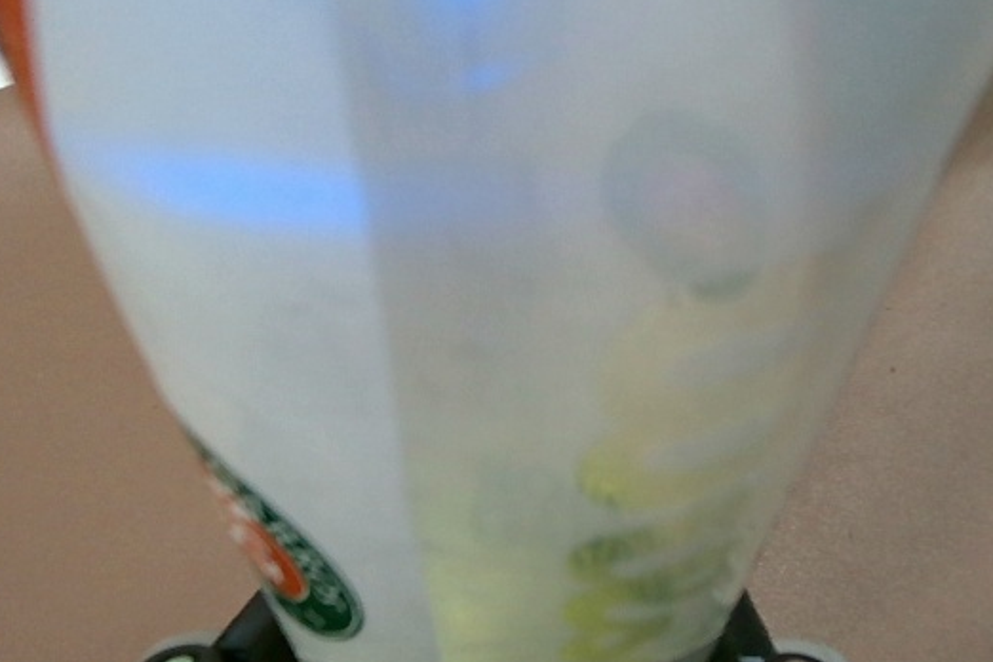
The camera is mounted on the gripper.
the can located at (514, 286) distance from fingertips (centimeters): 12.5
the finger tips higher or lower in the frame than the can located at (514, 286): lower
